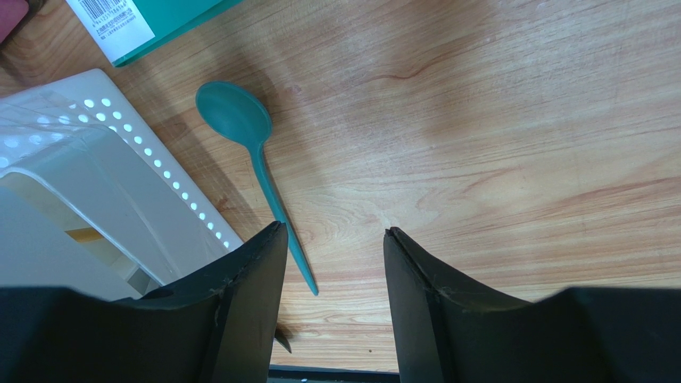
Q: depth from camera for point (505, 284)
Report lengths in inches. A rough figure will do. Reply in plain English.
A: 8 inches.
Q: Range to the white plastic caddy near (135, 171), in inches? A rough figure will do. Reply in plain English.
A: Roughly 7 inches.
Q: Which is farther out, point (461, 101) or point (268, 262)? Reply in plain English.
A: point (461, 101)
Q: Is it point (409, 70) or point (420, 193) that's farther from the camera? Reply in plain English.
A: Point (420, 193) is more distant.
